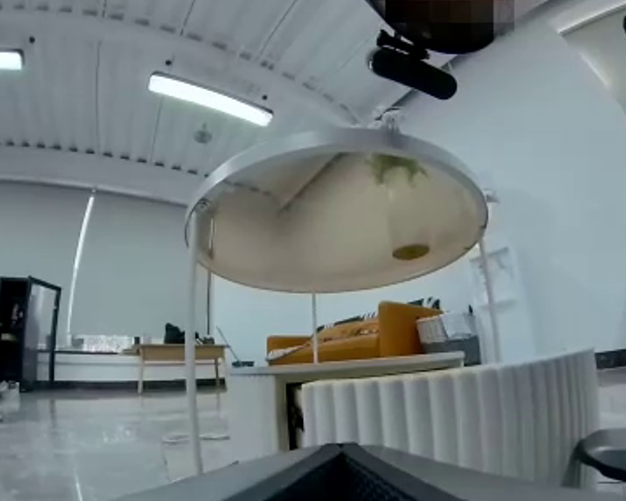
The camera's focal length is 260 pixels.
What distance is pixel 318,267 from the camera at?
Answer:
64 cm
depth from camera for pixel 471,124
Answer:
197 cm
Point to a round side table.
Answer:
337,213
